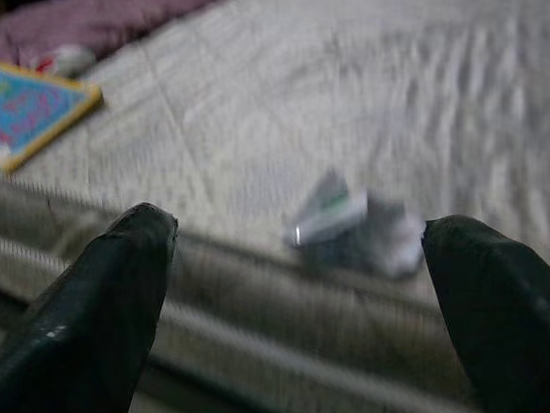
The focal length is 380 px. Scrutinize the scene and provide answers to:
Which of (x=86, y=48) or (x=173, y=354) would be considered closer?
(x=173, y=354)

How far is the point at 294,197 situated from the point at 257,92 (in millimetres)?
211

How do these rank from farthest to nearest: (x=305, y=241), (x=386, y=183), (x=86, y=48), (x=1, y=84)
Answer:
(x=86, y=48), (x=1, y=84), (x=386, y=183), (x=305, y=241)

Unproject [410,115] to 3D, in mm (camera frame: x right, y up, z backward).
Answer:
(143, 96, -402)

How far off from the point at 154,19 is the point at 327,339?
672 mm

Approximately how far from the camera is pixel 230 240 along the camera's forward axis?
0.953 ft

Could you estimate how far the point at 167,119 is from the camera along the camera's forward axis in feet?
1.46

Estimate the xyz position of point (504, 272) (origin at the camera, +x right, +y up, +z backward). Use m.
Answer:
(0.041, -0.012, -0.069)

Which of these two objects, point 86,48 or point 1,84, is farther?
point 86,48

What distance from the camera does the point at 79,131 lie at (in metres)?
0.44

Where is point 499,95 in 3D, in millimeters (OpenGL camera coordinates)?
(248, 123, -422)

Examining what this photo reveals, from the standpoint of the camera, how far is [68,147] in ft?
1.38

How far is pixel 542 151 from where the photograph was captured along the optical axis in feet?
1.12

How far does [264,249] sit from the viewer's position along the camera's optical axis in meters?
0.28

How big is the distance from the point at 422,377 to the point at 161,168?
282 millimetres

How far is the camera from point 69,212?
0.34m

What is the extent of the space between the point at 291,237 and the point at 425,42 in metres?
0.42

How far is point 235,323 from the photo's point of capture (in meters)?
0.29

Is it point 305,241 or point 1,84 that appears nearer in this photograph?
point 305,241

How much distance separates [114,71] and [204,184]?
13.67 inches

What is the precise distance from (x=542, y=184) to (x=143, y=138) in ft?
1.25

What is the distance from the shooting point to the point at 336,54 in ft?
1.78

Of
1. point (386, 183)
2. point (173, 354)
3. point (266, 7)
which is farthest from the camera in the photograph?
point (266, 7)
